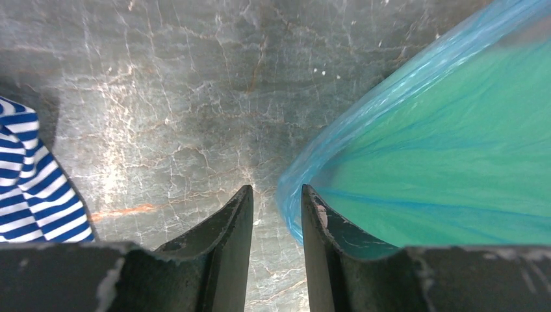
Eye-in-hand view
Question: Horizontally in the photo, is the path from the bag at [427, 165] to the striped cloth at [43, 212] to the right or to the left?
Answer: left

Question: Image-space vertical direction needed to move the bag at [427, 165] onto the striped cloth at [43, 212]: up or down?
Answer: down

